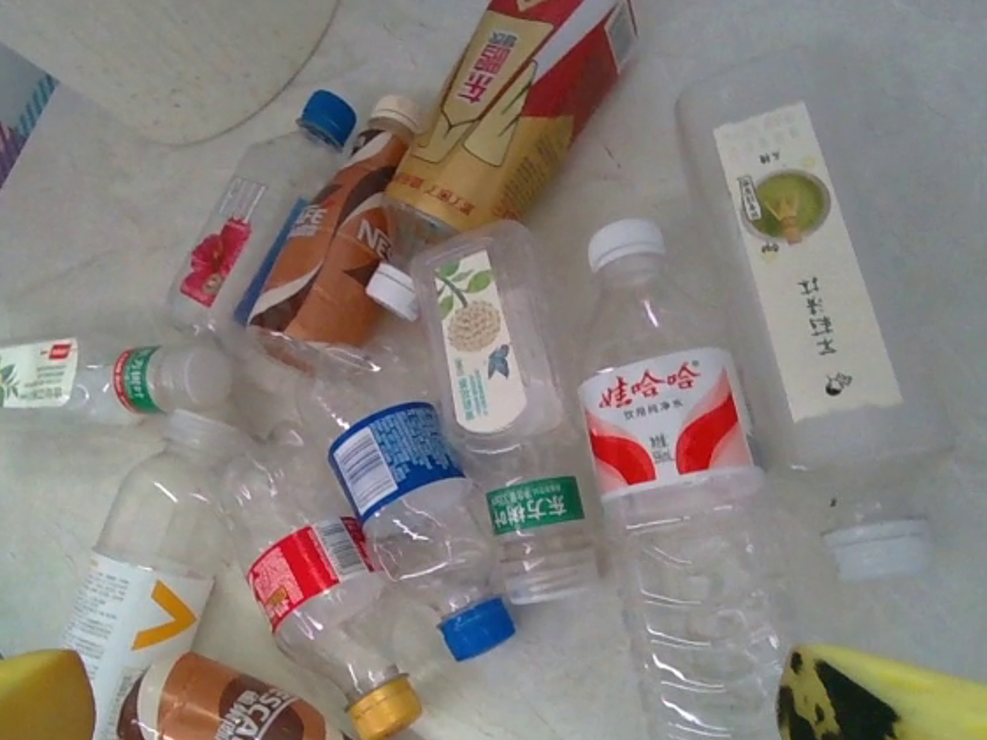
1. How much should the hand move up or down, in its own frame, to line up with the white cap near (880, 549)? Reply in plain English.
The up/down offset of the white cap near (880, 549) from the tool axis, in the gripper's frame, is 66 millimetres down.
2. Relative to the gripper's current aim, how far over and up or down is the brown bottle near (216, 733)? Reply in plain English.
About 94 millimetres left and 188 millimetres down.
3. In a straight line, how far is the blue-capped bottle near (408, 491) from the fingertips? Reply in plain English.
About 207 millimetres.
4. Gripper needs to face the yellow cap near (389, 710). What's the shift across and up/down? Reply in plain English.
16 millimetres left and 168 millimetres down should do it.
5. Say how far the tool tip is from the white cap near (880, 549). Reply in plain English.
Approximately 204 millimetres.
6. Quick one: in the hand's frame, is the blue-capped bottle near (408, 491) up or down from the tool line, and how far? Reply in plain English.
In the end effector's frame, the vertical correction needed to align with the blue-capped bottle near (408, 491) is 86 millimetres down.
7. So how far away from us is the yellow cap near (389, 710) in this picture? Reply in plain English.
Close to 294 millimetres.
